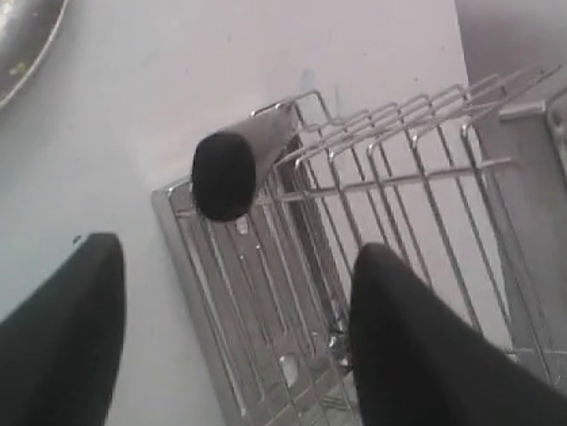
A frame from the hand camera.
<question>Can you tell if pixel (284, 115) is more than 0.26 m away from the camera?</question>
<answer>Yes</answer>
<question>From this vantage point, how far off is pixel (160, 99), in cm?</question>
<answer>36.6 cm</answer>
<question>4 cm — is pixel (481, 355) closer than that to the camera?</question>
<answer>No</answer>
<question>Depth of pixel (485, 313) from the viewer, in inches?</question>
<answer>21.3 in</answer>
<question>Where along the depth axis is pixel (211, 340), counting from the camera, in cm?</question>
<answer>37.0 cm</answer>
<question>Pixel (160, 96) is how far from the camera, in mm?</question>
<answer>366 mm</answer>
